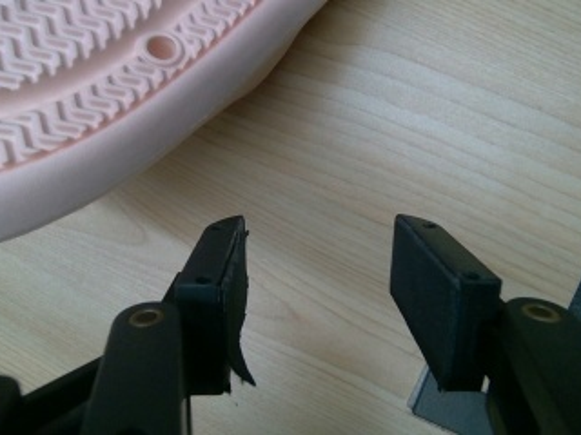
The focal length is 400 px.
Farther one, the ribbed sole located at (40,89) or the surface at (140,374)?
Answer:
the ribbed sole located at (40,89)
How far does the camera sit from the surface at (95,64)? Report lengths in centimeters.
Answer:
10.3cm
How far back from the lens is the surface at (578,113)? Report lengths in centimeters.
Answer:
17.5cm
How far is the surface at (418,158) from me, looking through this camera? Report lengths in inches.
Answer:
7.0in
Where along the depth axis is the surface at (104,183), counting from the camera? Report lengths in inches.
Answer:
4.1in
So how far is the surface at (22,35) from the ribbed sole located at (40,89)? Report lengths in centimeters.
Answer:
1.5cm
